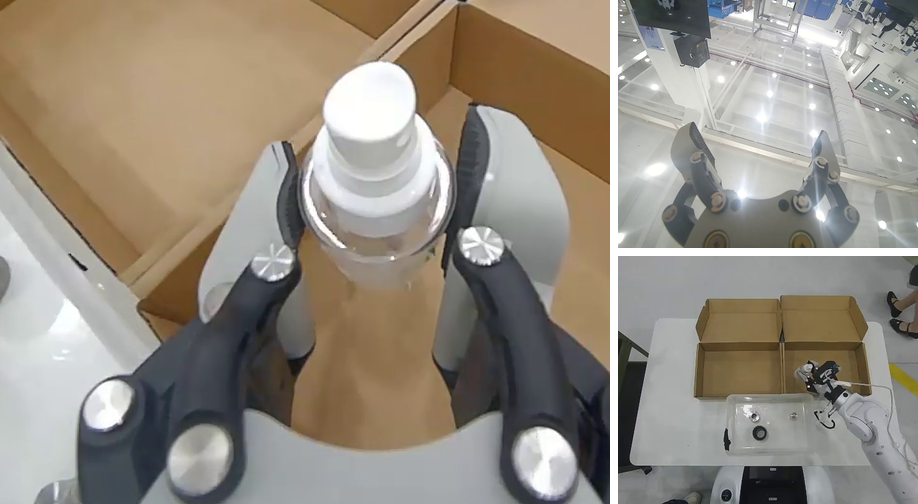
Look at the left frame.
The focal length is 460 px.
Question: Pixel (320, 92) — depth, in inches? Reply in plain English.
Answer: The camera sees pixel (320, 92) at a depth of 11.4 inches.

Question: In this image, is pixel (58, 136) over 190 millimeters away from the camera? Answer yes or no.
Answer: yes

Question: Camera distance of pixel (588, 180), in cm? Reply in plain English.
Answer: Pixel (588, 180) sits 23.5 centimeters from the camera.

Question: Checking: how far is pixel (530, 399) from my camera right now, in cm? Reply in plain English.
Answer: From the lens, pixel (530, 399) is about 6.6 centimeters away.

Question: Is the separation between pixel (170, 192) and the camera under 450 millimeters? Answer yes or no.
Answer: yes

